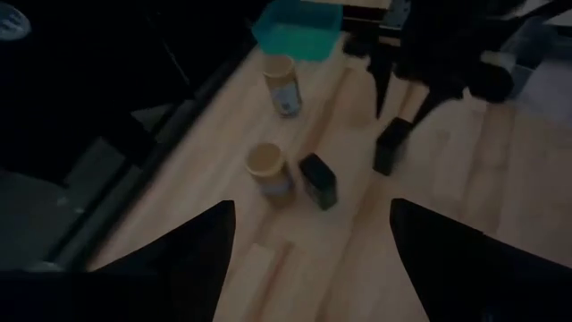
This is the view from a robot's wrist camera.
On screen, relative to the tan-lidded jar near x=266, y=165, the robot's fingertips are lower.
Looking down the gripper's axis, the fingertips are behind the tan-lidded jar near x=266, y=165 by 11.1 in.
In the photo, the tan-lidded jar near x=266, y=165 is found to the left of the gripper.
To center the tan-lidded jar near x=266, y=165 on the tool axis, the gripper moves 1.6 in to the left and 3.3 in down.
